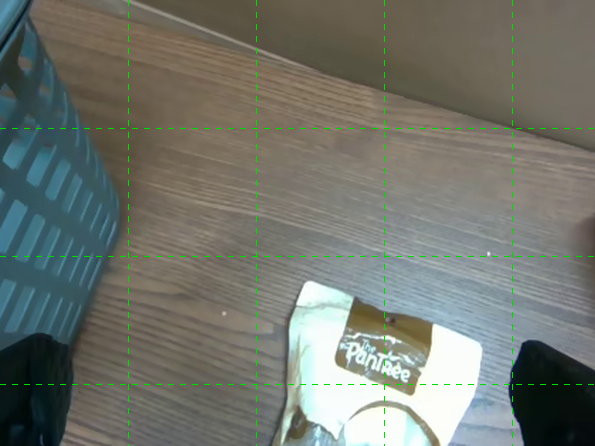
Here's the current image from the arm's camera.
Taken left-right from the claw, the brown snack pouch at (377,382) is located 7.0 cm to the right.
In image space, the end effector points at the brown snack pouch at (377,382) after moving down.
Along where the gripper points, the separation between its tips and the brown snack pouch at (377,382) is 18.4 cm.
